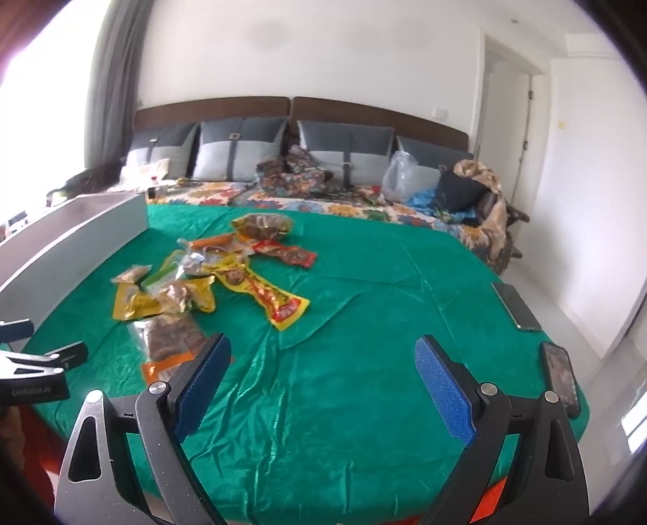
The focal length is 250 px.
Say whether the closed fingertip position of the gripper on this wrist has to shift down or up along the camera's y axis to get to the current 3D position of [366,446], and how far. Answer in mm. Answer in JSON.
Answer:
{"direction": "down", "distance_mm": 140}

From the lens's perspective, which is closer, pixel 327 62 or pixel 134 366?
pixel 134 366

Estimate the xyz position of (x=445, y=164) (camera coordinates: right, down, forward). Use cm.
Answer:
(80.7, -66.7, 137.7)

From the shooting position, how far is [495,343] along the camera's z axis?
1.091 ft

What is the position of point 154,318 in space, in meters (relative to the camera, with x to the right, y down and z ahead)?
(-0.213, 0.065, 0.265)

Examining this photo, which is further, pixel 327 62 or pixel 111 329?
pixel 327 62

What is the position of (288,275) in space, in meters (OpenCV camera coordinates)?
(-0.058, 0.014, 0.457)

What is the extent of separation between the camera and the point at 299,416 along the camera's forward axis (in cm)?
22.3

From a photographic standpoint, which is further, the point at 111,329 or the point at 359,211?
the point at 359,211

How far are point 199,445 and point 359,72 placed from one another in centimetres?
192.6

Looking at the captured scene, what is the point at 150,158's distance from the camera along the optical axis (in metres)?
1.267

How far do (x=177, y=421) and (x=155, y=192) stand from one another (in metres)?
1.340

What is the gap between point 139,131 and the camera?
4.240 feet

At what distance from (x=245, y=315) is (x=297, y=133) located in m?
1.429

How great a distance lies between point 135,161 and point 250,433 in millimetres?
1846

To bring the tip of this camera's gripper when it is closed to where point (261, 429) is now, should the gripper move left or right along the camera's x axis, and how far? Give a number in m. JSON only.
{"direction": "left", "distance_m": 0.059}

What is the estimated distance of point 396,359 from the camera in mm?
306

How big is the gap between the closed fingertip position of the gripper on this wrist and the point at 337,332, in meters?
0.222

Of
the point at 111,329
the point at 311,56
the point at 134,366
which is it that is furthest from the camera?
the point at 311,56

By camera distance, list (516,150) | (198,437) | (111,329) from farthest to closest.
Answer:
1. (516,150)
2. (111,329)
3. (198,437)

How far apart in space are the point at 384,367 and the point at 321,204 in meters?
0.966

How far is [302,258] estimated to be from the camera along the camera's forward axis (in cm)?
49.9

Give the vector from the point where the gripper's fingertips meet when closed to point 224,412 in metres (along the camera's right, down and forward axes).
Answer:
(-0.098, 0.111, 0.080)

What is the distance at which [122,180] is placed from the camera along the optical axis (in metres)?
1.253

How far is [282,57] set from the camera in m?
1.254

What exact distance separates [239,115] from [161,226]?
1191 millimetres

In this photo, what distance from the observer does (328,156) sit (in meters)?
1.370
